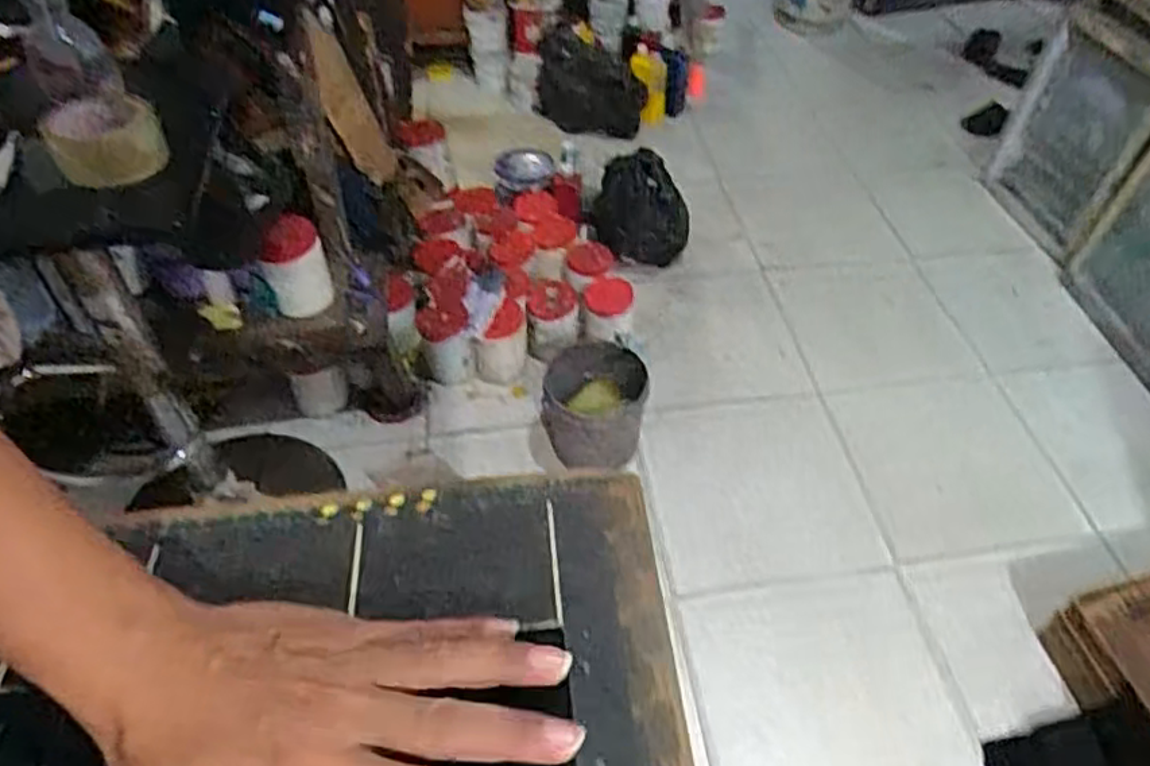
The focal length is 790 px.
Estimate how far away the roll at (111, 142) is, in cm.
79.9
